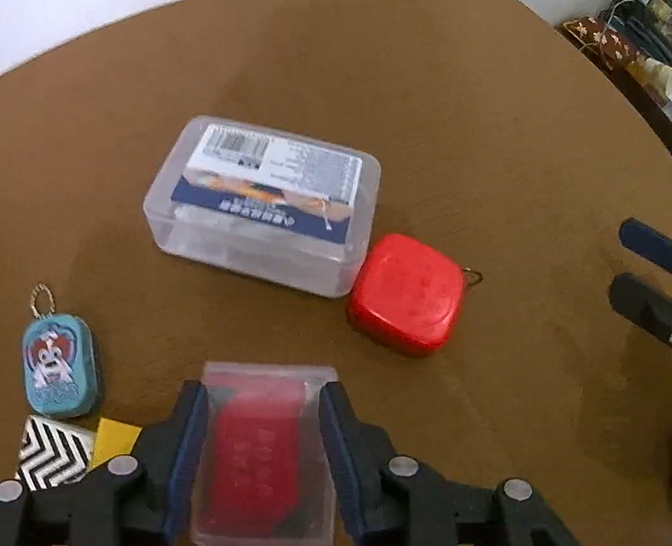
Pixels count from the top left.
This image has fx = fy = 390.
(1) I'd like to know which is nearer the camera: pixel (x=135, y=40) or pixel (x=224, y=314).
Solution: pixel (x=224, y=314)
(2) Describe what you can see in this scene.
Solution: Several small items sit on a brown tabletop, including a clear plastic box with a label, a shiny red case with a metal ring, and a small teal case with a cartoon picture. Black gripper fingers at the bottom are on either side of a see-through container with something red inside. More dark gripper-like parts show at the right edge, and some clutter is in the top right corner.
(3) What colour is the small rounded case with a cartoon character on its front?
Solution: Light blue or teal
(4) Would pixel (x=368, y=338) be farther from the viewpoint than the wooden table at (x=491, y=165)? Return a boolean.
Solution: false
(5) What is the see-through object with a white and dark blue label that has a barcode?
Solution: It is a clear plastic box with a lid.
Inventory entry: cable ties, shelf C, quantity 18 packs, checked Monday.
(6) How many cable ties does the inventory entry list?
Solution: 18 packs
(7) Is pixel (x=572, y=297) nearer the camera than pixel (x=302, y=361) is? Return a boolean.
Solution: false
